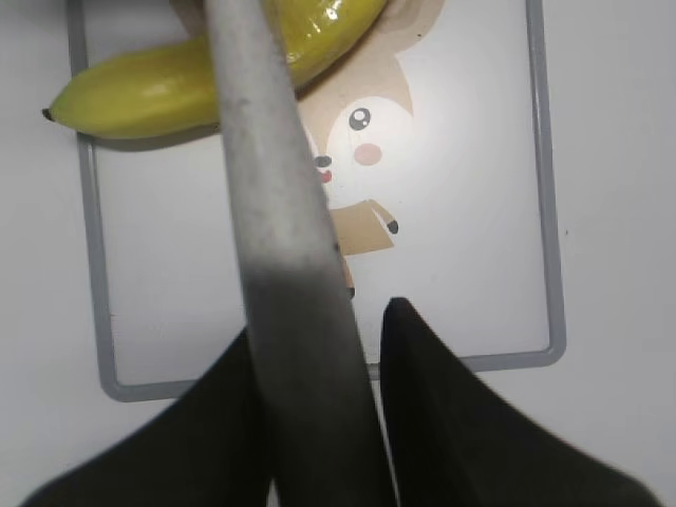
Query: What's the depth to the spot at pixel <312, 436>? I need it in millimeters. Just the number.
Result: 80
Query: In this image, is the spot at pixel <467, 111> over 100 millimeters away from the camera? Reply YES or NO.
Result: YES
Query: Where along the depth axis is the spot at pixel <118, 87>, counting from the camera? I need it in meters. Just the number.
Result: 0.213
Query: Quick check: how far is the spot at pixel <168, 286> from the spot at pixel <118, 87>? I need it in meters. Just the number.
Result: 0.093
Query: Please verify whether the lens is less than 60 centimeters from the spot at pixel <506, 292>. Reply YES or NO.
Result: YES
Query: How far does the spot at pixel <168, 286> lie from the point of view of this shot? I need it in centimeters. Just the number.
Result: 24.9
